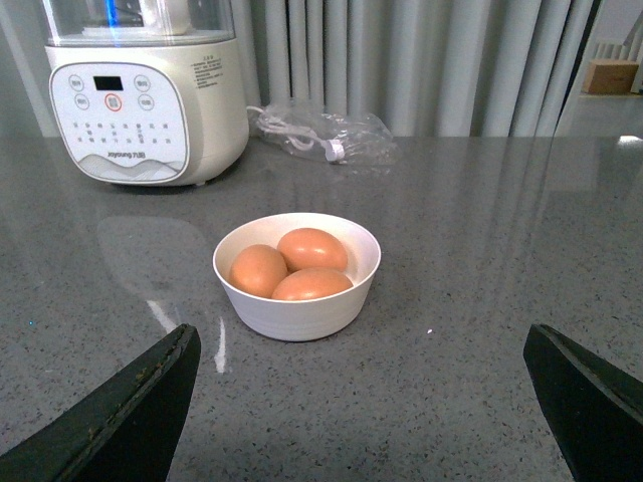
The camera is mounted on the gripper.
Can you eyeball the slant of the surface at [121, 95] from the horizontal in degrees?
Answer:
88°
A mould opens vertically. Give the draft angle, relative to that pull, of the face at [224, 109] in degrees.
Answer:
2°
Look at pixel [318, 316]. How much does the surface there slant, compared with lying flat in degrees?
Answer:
75°
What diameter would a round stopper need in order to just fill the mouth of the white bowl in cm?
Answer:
11.2 centimeters
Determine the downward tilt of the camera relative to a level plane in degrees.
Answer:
30°
